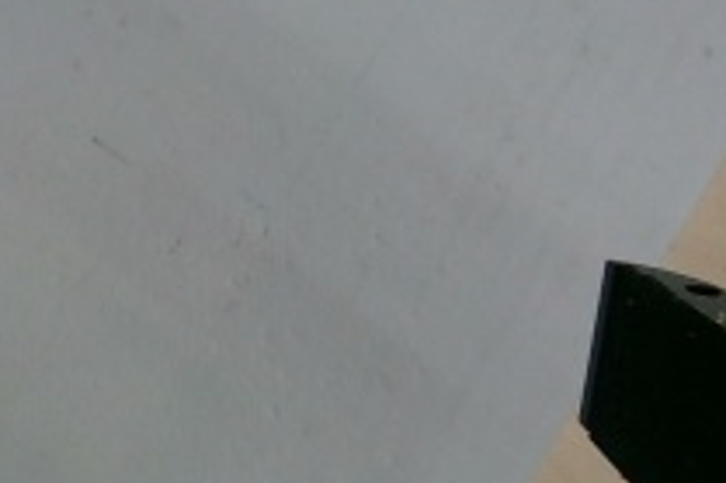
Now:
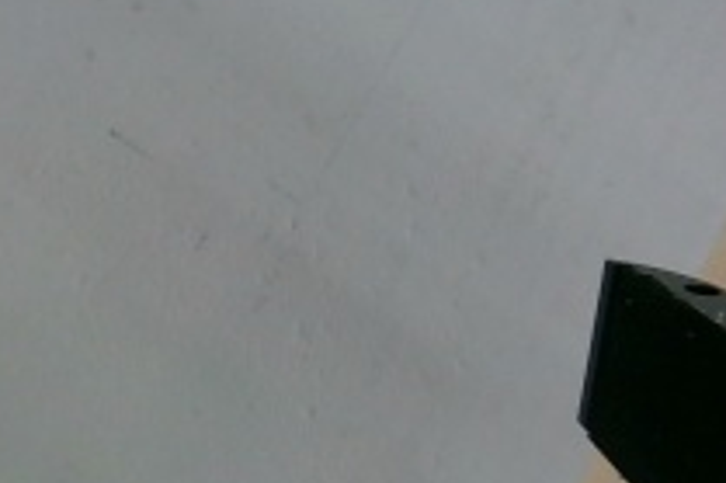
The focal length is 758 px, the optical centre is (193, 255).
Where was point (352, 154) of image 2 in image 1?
[322, 168]
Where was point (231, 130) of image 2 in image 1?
[208, 141]
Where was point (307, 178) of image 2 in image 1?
[279, 189]
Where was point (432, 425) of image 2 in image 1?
[391, 427]
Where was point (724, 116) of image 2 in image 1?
[672, 143]
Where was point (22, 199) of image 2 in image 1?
[8, 201]
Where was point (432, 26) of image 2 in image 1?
[401, 49]
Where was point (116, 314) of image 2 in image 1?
[93, 312]
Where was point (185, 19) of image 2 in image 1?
[168, 35]
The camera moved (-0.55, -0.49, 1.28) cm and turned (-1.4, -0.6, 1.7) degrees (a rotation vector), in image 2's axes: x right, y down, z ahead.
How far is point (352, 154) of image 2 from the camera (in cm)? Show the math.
In image 1: (322, 168)
Lens distortion: small
Without the rotation = (322, 168) rotated by (1.4, 0.6, -1.7) degrees = (328, 145)
Shift in x = 328 - 352 = -24 px
Pixels from centre = 328 - 193 = 135 px
Depth = (focal length · move right - pixels from centre · move ahead) / shift = (758 · (-0.55) - 135 · 1.28) / (-24) = (-416.9 - 172.8) / (-24) = -589.7 / (-24) = 24.6 cm
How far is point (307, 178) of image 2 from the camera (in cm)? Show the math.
In image 1: (279, 189)
Lens distortion: small
Without the rotation = (279, 189) rotated by (1.4, 0.6, -1.7) degrees = (285, 168)
Shift in x = 285 - 307 = -22 px
Pixels from centre = 285 - 193 = 92 px
Depth = (focal length · move right - pixels from centre · move ahead) / shift = (758 · (-0.55) - 92 · 1.28) / (-22) = (-416.9 - 117.76) / (-22) = -534.66 / (-22) = 24.3 cm
